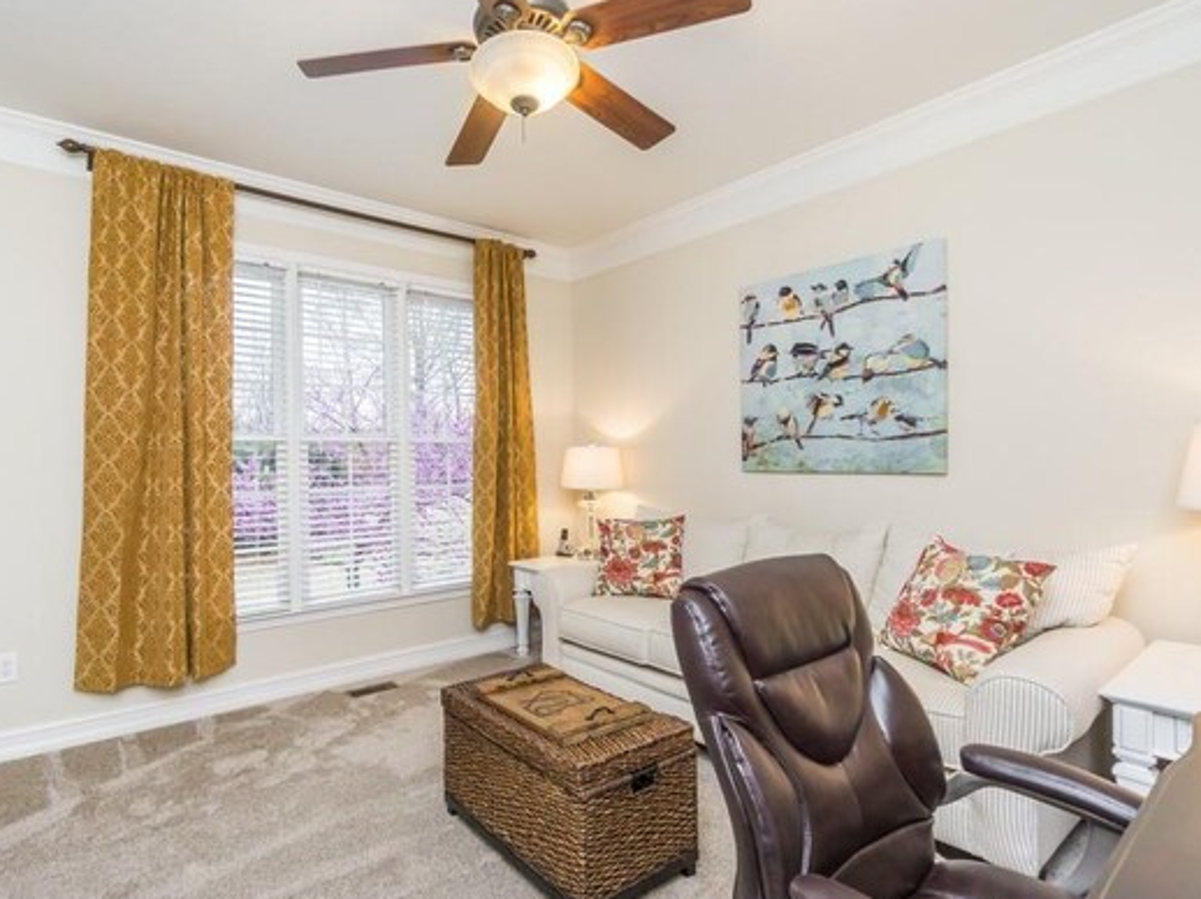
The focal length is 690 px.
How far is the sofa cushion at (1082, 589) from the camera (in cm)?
227.7
